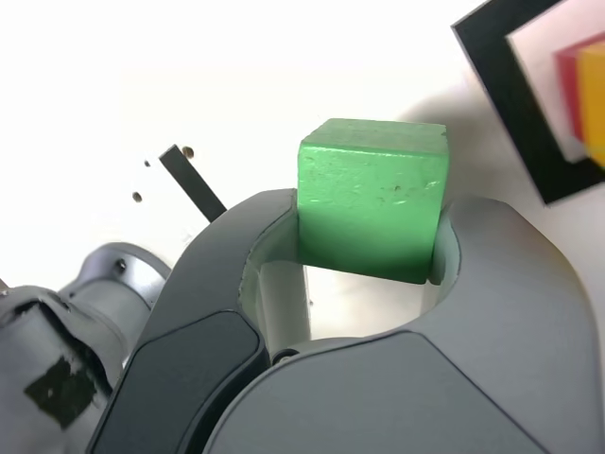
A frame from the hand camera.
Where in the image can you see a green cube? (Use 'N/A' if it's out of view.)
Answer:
(372, 200)
